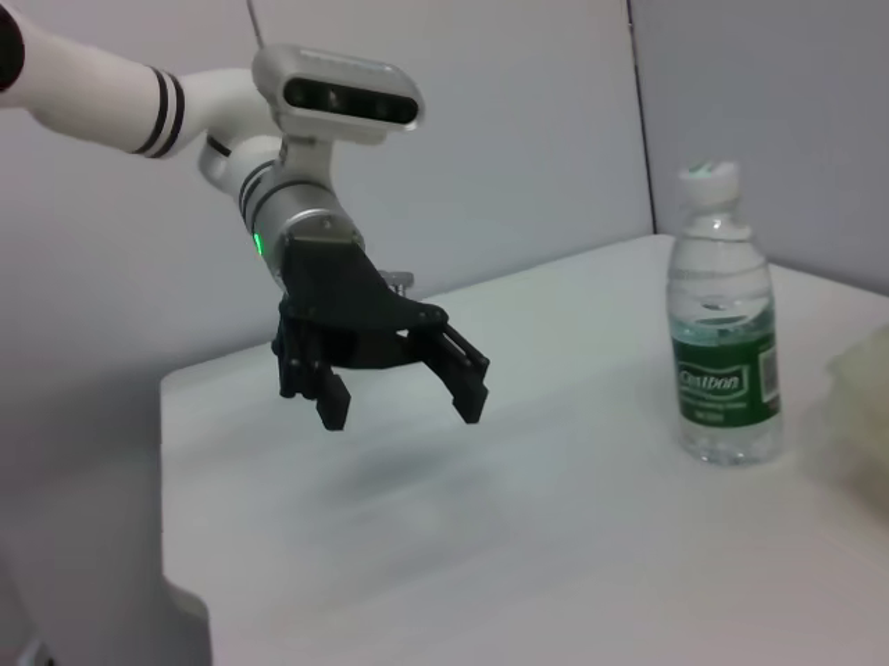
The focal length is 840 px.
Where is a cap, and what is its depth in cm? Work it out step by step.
Position in the image: (711, 183)
Endpoints: (682, 185), (739, 185)
Size in pixels = 739 - 682 = 57 px
Physical size ≈ 3.0 cm
Distance from the camera = focal length · physical size / size in pixels = 840 · 3.0 / 57 = 44.2 cm
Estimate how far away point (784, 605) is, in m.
0.393
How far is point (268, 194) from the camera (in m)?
0.486
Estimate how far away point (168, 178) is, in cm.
81.8
